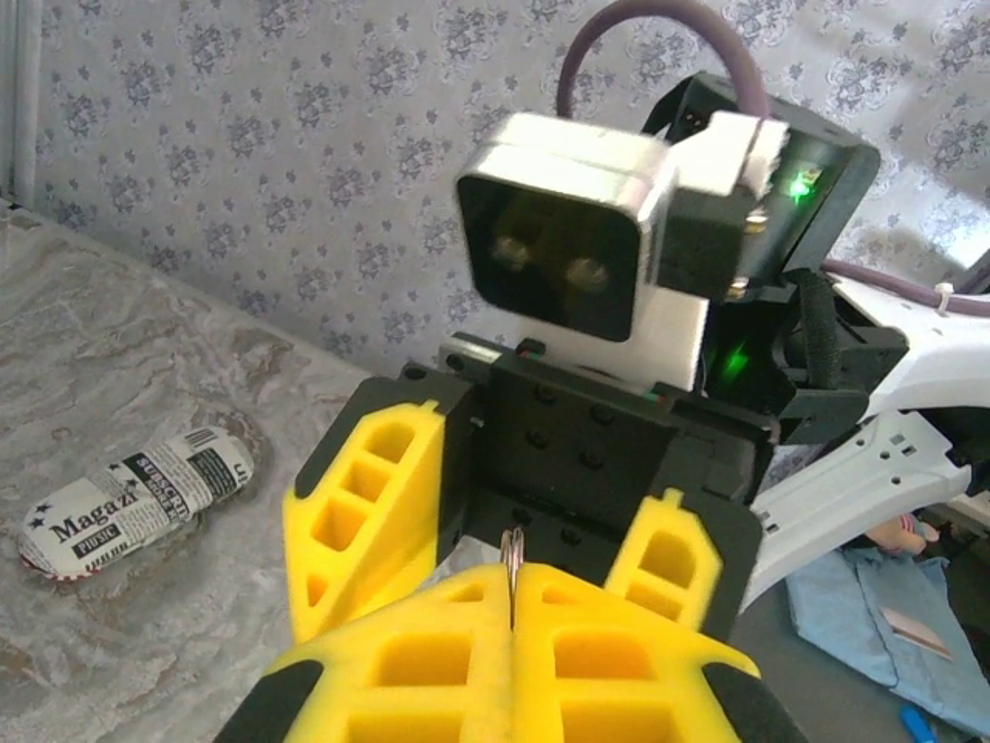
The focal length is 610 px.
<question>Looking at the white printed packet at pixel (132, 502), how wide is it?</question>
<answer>~6.1 cm</answer>
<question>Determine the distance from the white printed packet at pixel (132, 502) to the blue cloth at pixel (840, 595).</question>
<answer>~78.7 cm</answer>
